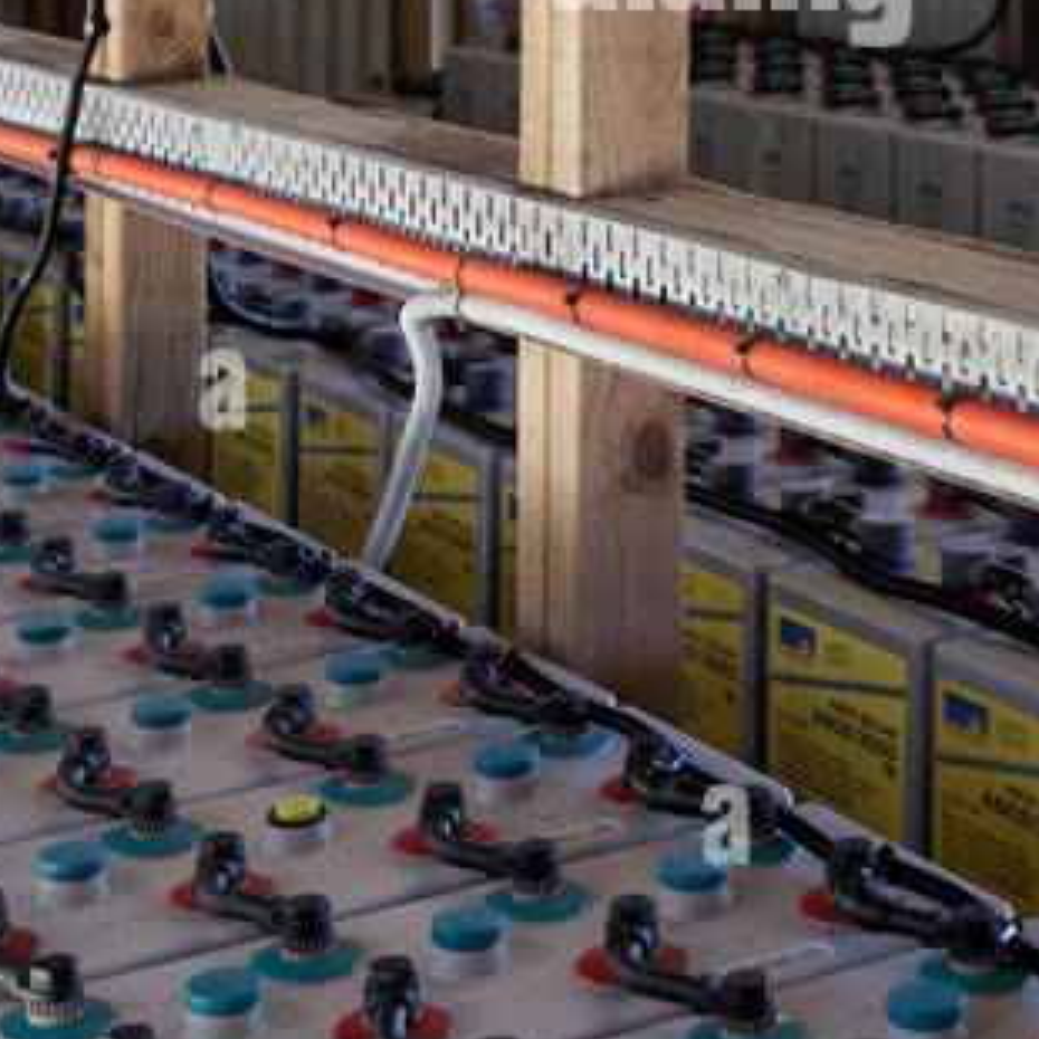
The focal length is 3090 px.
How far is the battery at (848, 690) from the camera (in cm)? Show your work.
Endpoints: (771, 571), (921, 847)
Actual size: about 32.8 cm
Size in pixels = sqrt((921 - 771)^2 + (847 - 571)^2) = 314 px
Depth = focal length * actual size / size in pixels = 3090 * 32.8 / 314 = 322.8 cm
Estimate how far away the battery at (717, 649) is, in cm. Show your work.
Endpoints: (725, 518), (715, 749)
Actual size: about 26.4 cm
Size in pixels = sqrt((725 - 715)^2 + (749 - 518)^2) = 231 px
Depth = focal length * actual size / size in pixels = 3090 * 26.4 / 231 = 353.1 cm
